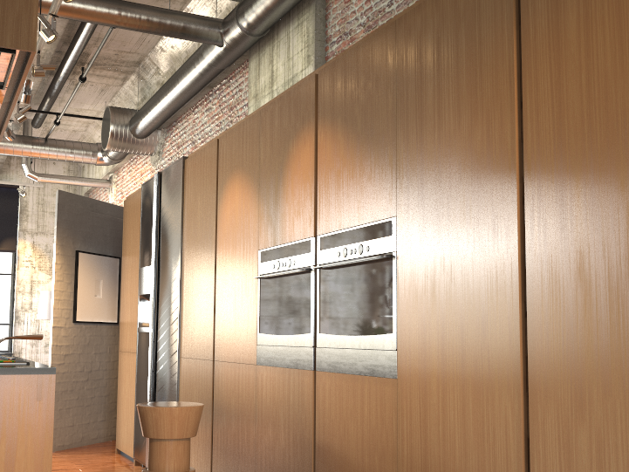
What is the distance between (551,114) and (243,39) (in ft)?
16.1

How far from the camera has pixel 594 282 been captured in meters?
2.70

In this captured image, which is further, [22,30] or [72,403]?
[72,403]

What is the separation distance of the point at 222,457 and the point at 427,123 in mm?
3287

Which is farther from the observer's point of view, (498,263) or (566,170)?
(498,263)

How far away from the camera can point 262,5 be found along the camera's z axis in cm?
678

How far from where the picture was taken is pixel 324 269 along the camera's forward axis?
14.7 feet

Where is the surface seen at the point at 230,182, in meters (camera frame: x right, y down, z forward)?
(-0.65, -0.41, 5.98)

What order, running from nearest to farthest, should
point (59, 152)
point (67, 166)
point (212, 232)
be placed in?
point (212, 232) < point (59, 152) < point (67, 166)

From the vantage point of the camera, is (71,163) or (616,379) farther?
(71,163)

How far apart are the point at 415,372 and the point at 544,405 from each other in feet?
2.73

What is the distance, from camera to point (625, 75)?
8.69ft

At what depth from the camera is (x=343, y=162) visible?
14.3 ft

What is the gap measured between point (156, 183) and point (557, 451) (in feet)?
19.0

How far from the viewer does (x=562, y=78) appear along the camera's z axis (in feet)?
9.54

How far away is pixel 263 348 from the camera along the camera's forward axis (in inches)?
205

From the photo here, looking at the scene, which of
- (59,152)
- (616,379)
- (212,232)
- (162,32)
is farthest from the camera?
(59,152)

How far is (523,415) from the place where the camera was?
2973mm

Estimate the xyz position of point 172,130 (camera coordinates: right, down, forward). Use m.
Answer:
(-2.00, -1.48, 10.83)

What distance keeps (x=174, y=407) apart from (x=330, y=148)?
177 cm

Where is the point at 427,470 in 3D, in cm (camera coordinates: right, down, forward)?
(51, 106, 347)

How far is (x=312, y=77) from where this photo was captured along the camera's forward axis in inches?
189

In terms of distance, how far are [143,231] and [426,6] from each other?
17.1 feet
